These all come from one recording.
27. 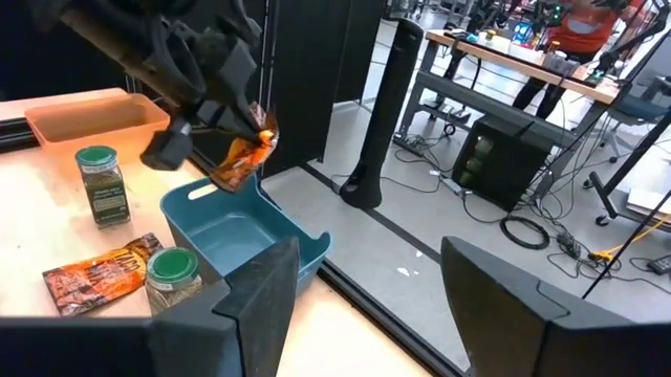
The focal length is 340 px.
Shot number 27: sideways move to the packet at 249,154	0.113 m to the left
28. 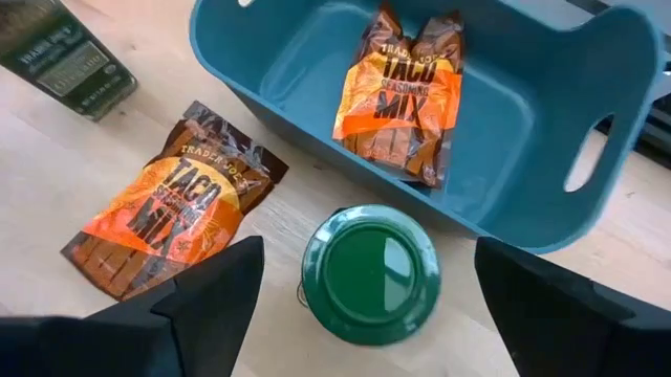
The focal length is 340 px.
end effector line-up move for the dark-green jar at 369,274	0.001 m to the left, 0.006 m down
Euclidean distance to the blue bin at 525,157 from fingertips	0.160 m
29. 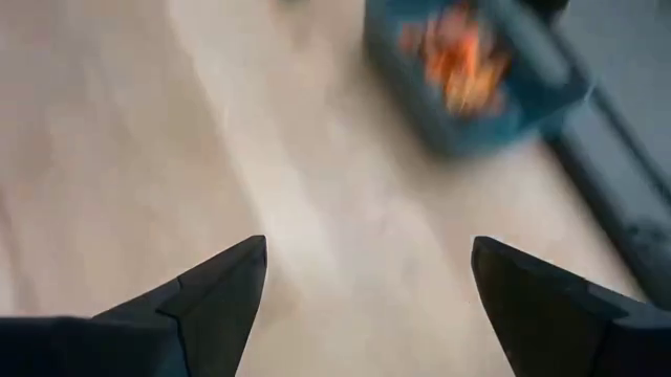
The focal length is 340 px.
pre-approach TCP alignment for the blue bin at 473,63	0.124 m to the right, 0.056 m up
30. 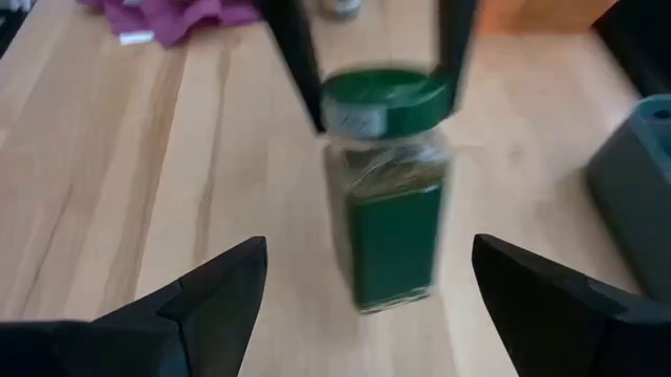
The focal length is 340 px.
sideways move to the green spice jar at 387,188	0.007 m to the right
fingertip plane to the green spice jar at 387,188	0.015 m
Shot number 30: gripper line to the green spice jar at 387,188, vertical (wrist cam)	0.015 m up
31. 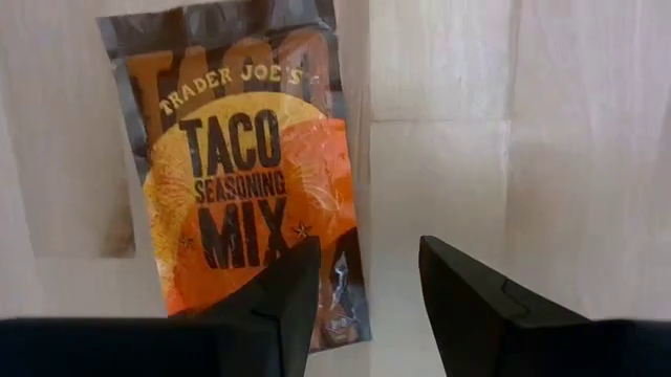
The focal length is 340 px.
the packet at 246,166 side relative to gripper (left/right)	Left
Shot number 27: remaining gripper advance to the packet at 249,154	0.282 m
